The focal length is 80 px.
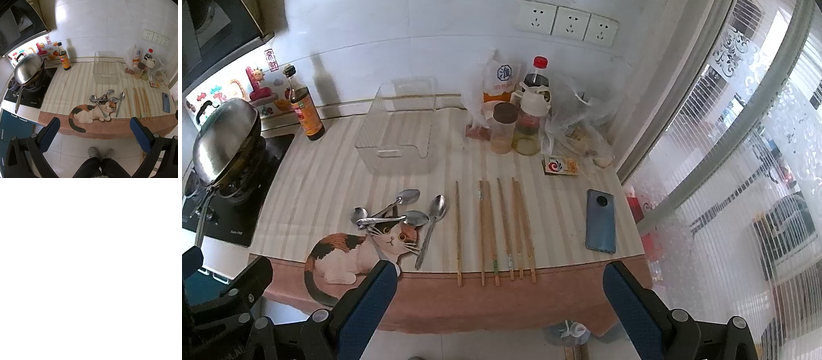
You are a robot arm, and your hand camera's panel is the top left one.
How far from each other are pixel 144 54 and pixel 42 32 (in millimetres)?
782

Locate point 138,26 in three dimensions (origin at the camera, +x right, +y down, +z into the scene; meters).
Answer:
(0.321, -0.426, 0.370)

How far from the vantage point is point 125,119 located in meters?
0.396

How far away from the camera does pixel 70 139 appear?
1.005 m

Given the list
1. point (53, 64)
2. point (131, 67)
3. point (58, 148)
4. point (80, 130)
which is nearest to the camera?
point (80, 130)

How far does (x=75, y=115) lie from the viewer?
0.443 metres

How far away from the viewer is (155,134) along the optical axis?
6.0cm

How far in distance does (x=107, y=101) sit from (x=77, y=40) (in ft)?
1.593

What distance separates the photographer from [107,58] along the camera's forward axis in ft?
2.133

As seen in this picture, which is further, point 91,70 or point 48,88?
point 91,70

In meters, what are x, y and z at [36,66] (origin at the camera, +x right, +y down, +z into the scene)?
(-0.365, -0.157, 0.490)

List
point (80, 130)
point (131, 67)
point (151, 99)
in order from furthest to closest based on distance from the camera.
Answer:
1. point (131, 67)
2. point (151, 99)
3. point (80, 130)

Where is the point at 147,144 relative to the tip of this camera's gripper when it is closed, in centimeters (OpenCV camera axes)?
(5.0, 1.5, -7.4)

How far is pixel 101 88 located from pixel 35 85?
480mm

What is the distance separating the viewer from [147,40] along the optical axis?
1.411ft

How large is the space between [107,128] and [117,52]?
0.547m

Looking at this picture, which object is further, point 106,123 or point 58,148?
point 58,148

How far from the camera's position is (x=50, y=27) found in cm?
45.4

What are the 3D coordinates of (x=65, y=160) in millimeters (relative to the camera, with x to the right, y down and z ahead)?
(-344, 978, 820)

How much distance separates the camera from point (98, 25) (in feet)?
1.424

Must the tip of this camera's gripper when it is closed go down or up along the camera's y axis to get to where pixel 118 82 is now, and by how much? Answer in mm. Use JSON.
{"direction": "up", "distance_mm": 86}

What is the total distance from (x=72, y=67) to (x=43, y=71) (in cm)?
24.2

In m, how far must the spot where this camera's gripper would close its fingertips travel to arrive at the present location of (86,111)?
0.333

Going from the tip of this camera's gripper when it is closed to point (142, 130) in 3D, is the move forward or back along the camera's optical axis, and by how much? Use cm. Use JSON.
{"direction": "back", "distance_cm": 5.6}

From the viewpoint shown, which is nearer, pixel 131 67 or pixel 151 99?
pixel 151 99

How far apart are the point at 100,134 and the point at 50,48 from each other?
74.3cm

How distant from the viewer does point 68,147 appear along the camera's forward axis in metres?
0.938
